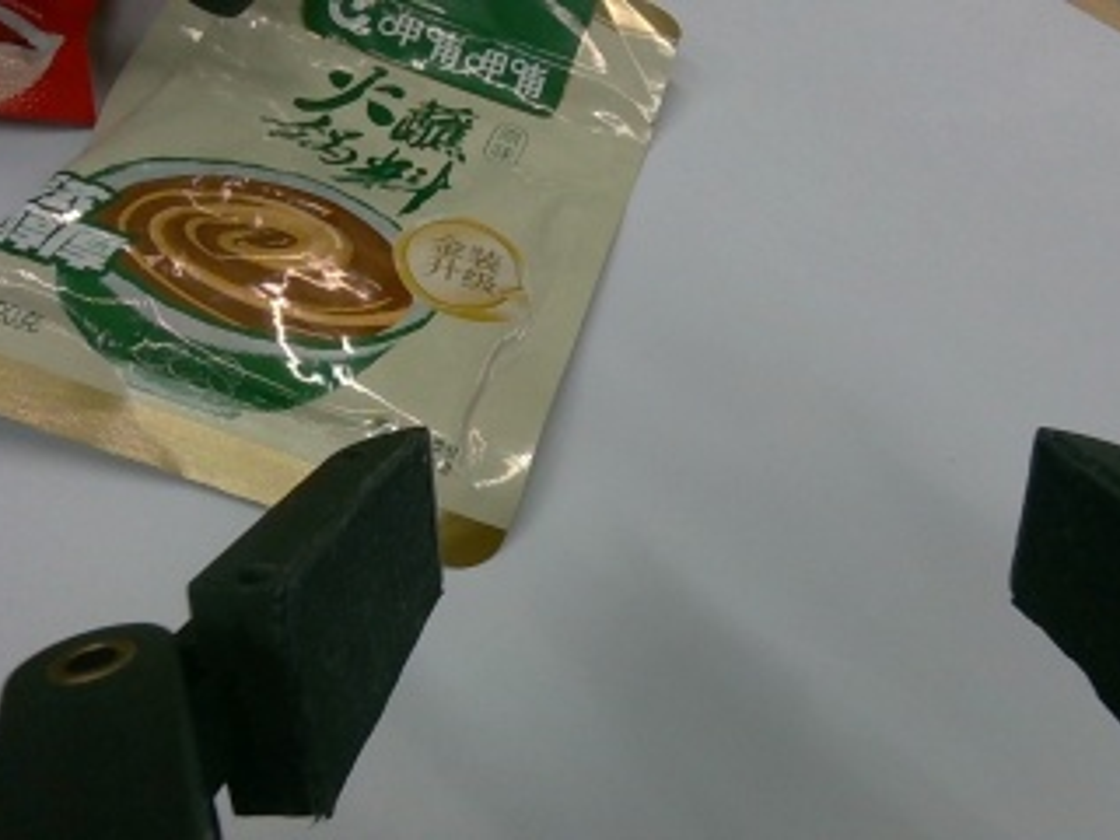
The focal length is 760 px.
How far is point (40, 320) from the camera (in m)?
0.137
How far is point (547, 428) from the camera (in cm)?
16.1
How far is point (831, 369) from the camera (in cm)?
18.6
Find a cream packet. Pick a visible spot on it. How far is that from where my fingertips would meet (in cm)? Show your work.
Where the fingertips would meet: pixel (720, 463), depth ~ 11.2 cm
Cream packet: pixel (288, 281), depth ~ 14.8 cm
Forward = object depth - fingertip depth = 14.8 - 11.2 = 3.6 cm
Right of the fingertips ~ -8.1 cm
Down from the fingertips ~ -3.3 cm
Total distance = sqrt(forward**2 + right**2 + down**2) = sqrt(3.6**2 + (-8.1)**2 + (-3.3)**2) = 9.5 cm
